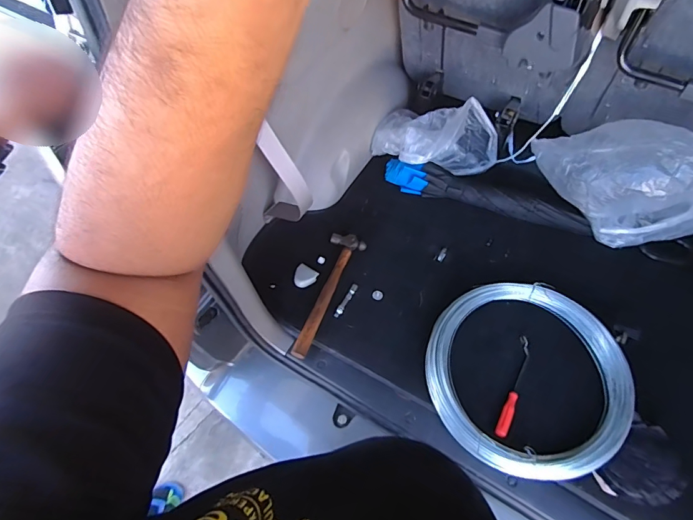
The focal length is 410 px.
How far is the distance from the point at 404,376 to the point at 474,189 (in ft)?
1.760

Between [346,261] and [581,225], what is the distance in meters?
0.615

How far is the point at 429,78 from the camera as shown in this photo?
1.262m

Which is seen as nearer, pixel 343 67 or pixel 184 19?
pixel 184 19

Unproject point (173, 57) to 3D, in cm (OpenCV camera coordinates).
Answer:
(-5.8, -6.9, 14.1)

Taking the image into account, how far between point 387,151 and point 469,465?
31.36 inches

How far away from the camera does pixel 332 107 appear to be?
109.2 centimetres

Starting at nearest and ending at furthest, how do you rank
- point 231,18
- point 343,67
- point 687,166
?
point 231,18
point 687,166
point 343,67

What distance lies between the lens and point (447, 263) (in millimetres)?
1080

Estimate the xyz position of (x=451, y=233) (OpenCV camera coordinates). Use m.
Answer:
(0.285, -0.071, 1.115)

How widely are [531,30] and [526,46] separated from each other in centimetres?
3.3

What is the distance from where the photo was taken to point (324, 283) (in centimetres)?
104.5

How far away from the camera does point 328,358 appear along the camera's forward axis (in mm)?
967

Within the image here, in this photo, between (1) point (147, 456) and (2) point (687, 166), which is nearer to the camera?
(1) point (147, 456)

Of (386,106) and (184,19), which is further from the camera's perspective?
(386,106)

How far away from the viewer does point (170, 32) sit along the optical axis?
134 mm

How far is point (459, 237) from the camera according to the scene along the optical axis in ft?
3.636

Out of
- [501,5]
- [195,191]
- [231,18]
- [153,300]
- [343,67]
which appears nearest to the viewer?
[231,18]

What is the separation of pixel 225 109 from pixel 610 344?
38.95 inches

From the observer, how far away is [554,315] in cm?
95.2

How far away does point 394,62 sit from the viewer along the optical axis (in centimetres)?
125.3

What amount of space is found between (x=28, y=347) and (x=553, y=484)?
910 millimetres

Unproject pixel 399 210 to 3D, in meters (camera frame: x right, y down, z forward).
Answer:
(0.148, -0.141, 1.158)
